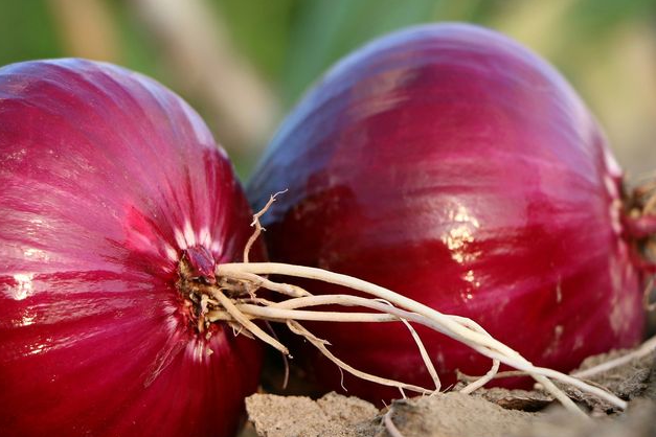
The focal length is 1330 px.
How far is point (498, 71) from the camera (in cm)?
28.8
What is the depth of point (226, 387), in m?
0.261
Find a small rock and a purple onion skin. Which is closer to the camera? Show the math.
Small rock: pixel (455, 419), depth ≈ 22.8 cm
Purple onion skin: pixel (455, 203), depth ≈ 26.9 cm
Compare the depths: 22.8 < 26.9
Closer to the camera: small rock
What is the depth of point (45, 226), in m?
0.236
